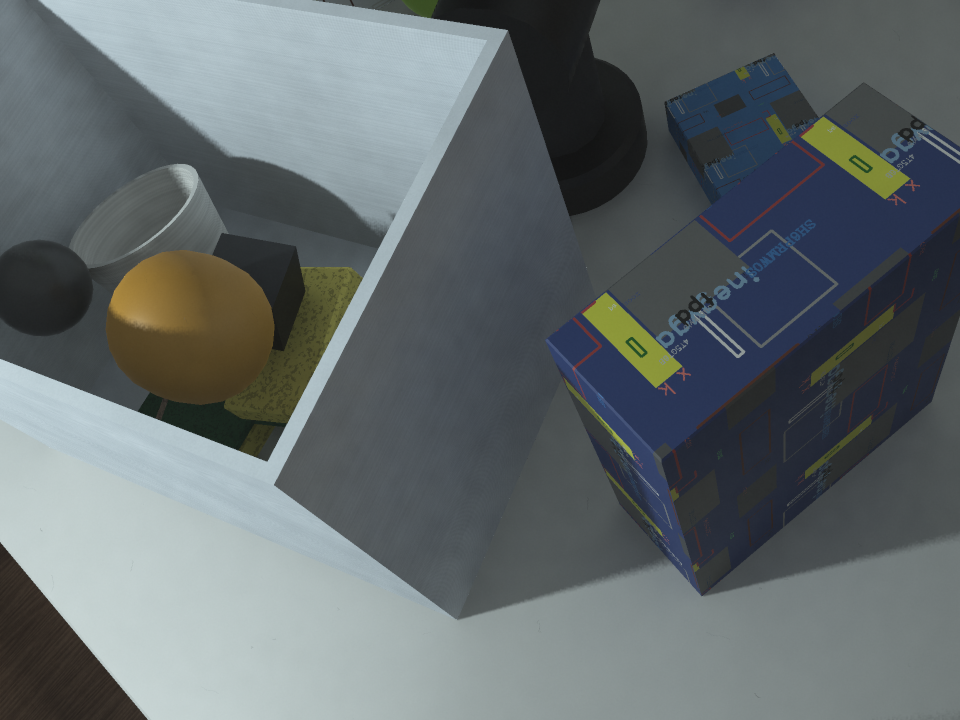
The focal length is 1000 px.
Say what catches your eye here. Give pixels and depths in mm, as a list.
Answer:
- box (774, 335): 338 mm

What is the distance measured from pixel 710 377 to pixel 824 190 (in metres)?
0.082

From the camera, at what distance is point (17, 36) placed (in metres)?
0.537

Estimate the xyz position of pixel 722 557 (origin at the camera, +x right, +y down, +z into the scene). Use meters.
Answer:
(0.113, 0.092, 0.468)

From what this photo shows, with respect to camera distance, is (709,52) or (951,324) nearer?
(951,324)

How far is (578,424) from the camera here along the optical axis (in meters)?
0.556

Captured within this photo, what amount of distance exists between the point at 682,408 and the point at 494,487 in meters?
0.202

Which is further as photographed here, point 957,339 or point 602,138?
point 602,138

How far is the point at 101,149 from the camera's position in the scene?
608mm

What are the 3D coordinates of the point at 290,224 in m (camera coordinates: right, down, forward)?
(-0.126, -0.090, 0.668)

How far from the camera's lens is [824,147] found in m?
0.365

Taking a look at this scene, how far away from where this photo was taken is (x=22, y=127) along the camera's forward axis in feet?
1.819

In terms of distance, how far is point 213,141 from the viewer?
1.962 feet

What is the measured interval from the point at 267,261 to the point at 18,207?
163mm

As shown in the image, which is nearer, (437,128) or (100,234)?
(437,128)

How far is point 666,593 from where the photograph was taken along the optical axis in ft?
1.653

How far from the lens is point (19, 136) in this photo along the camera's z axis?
21.82 inches

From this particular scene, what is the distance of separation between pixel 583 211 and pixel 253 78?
0.212 metres
